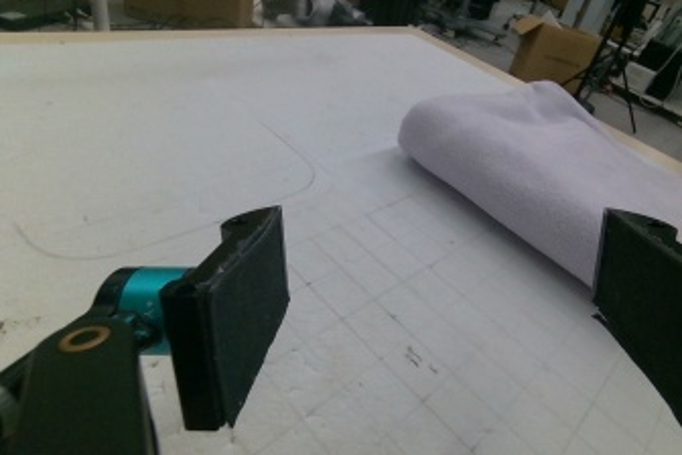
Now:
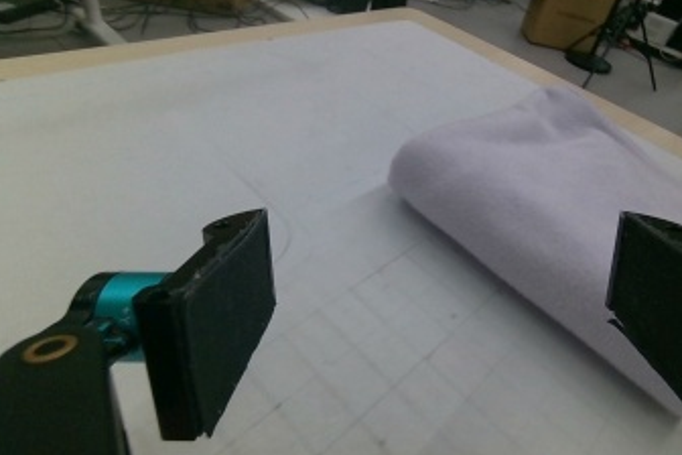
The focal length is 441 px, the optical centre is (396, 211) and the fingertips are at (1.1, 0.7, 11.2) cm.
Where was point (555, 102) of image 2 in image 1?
[540, 94]
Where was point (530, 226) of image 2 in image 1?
[518, 168]
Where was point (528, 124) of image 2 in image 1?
[517, 106]
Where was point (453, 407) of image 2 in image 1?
[451, 299]
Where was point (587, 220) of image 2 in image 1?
[565, 170]
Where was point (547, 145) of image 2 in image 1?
[533, 125]
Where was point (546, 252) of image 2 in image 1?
[530, 187]
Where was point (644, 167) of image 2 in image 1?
[614, 149]
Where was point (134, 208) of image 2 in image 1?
[183, 143]
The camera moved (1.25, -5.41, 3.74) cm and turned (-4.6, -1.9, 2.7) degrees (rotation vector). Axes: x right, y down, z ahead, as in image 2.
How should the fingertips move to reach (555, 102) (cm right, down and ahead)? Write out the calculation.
In image 1: (540, 94)
Lens distortion: small
With the camera's turn undone = (540, 94) rotated by (4.6, 1.9, -2.7) degrees = (554, 46)
Shift in y = 46 - 102 = -56 px
Pixels from centre = 46 - 211 = -165 px
Depth = (focal length × move down - pixels from centre × move ahead) / shift = (441 × (-5.41) - (-165) × 3.74) / (-56) = (-2385.81 - (-617.1)) / (-56) = -1768.71 / (-56) = 31.6 cm
Right of the camera = (x - centre x) × depth / focal length = (555 - 396) × 31.6 / 441 = 11.4 cm
Down from the camera = (y - centre y) × depth / focal length = (102 - 211) × 31.6 / 441 = -7.8 cm
Offset = (right, down, depth) - fingertips = (11.4, -7.8, 31.6) - (1.1, 0.7, 11.2) = (10.3, -8.5, 20.4) cm
Between the fingers? no
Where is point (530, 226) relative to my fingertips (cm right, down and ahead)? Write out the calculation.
In image 1: (518, 168)
Lens distortion: small
With the camera's turn undone = (518, 168) rotated by (4.6, 1.9, -2.7) degrees = (532, 125)
Shift in y = 125 - 226 = -101 px
Pixels from centre = 125 - 211 = -86 px
Depth = (focal length × move down - pixels from centre × move ahead) / shift = (441 × (-5.41) - (-86) × 3.74) / (-101) = (-2385.81 - (-321.64)) / (-101) = -2064.17 / (-101) = 20.4 cm
Right of the camera = (x - centre x) × depth / focal length = (530 - 396) × 20.4 / 441 = 6.2 cm
Down from the camera = (y - centre y) × depth / focal length = (226 - 211) × 20.4 / 441 = 0.7 cm
Offset = (right, down, depth) - fingertips = (6.2, 0.7, 20.4) - (1.1, 0.7, 11.2) = (5.1, 0.0, 9.2) cm
Between the fingers? no
